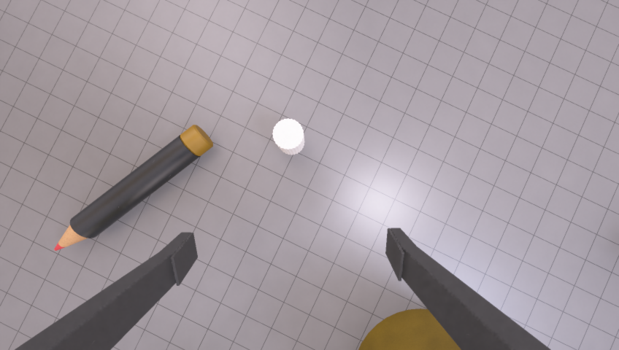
- From the camera's point of view, is the marker located at 136,186 more than 10 inches away? Format: JSON
- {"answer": false}
- What depth does the camera see the cap located at 289,136 at in inches? Format: JSON
- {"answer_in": 5.9}
- Camera distance of the point at 397,158 in inches? Format: JSON
- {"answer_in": 7.0}
- From the camera, how far is the point at 347,133 in inches? Format: JSON
- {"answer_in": 7.0}
- Give the 3D distance separating the marker located at 136,186 and the point at 517,68. (in inches) Format: JSON
- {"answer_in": 10.4}
- What depth does the camera see the point at 593,6 at in inches? Format: JSON
- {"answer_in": 7.1}
